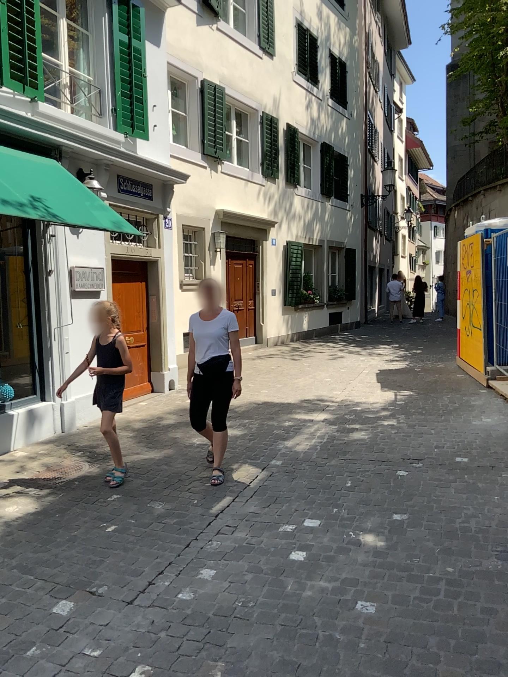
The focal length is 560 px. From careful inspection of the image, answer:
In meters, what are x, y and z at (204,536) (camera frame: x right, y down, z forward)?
(-0.32, 1.25, 3.52)

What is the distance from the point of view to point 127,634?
2.58 metres

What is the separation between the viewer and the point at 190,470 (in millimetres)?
4719

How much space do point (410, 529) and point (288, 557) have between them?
810 mm

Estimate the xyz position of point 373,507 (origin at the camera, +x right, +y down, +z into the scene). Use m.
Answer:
(0.80, 1.16, 3.83)

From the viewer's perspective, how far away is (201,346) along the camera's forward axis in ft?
14.9

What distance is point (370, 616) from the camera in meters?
2.62

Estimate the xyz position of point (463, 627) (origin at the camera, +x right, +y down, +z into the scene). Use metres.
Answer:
(0.92, 1.29, 2.50)

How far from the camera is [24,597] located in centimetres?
288

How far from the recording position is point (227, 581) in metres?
2.98

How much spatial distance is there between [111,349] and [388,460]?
2.48 metres

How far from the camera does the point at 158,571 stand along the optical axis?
3117 millimetres

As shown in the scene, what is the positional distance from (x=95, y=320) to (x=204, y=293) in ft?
2.92

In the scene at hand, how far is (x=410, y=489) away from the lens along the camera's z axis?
411 cm

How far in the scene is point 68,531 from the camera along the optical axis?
3598 millimetres
